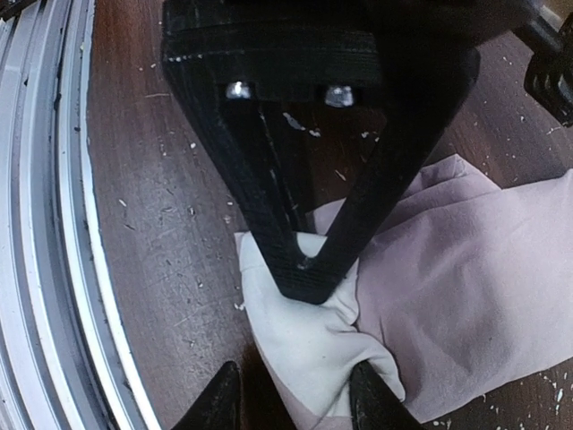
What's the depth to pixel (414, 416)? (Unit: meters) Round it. 0.09 meters
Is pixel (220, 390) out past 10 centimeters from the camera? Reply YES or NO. NO
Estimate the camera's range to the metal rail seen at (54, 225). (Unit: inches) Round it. 5 inches
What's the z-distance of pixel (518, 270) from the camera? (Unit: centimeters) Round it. 10 centimeters
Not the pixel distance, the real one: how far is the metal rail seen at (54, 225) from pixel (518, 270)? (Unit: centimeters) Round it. 22 centimeters
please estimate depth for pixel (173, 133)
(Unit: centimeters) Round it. 12 centimeters
